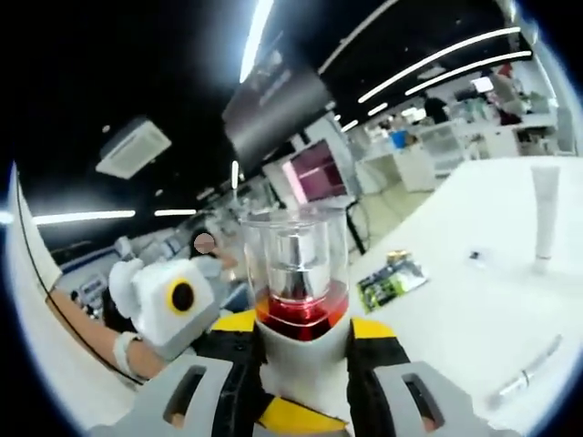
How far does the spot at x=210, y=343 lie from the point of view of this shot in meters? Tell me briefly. 0.06 m from the camera.
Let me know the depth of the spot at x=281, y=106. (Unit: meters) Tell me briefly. 0.56 m from the camera.
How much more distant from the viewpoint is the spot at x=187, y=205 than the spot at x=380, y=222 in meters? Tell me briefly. It's 1.86 m farther away.
